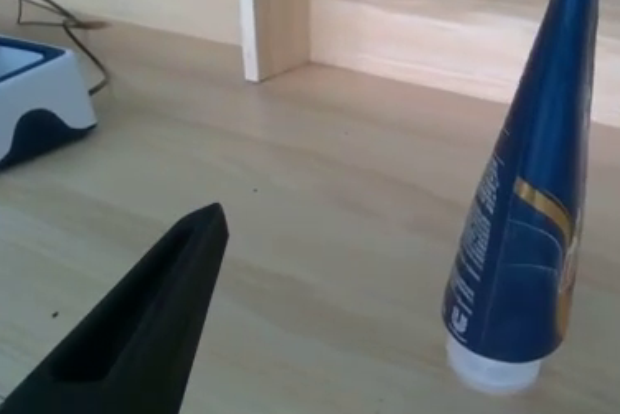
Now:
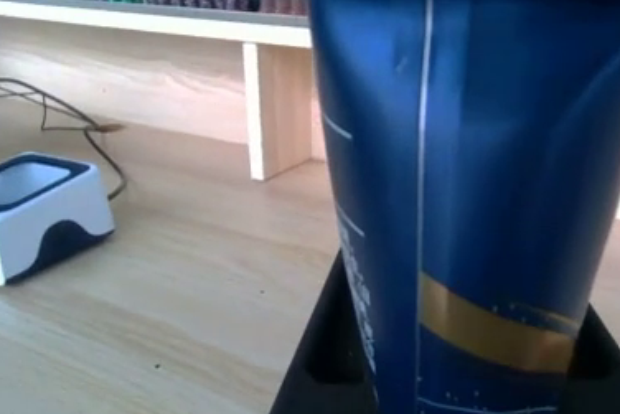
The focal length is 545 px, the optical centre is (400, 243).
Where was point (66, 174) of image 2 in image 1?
[39, 58]
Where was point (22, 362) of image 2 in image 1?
out of view
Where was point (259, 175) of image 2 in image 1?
[253, 76]
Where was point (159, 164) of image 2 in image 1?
[145, 62]
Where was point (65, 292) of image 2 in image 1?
[43, 186]
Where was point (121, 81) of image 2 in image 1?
out of view
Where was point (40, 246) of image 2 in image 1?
[13, 136]
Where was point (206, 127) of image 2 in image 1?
[196, 26]
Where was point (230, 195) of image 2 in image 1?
[221, 96]
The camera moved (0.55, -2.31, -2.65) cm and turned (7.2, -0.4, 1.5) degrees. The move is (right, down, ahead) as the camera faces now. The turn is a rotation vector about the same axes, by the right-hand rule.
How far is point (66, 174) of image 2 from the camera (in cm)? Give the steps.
Same point in image 1: (39, 58)
Lens distortion: small
Corrected for the turn = (39, 58) rotated by (-7.2, 0.4, -1.5) degrees = (52, 141)
Disparity in y = 141 - 174 = -33 px
Pixels from centre = 141 - 243 = -102 px
Depth = (focal length · move down - pixels from centre · move ahead) / disparity = (545 · (-2.31) - (-102) · (-2.65)) / (-33) = (-1258.95 - 270.3) / (-33) = -1529.25 / (-33) = 46.3 cm
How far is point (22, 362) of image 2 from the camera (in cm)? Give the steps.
Same point in image 1: out of view, so can't triangulate
Depth ≈ 34.3 cm
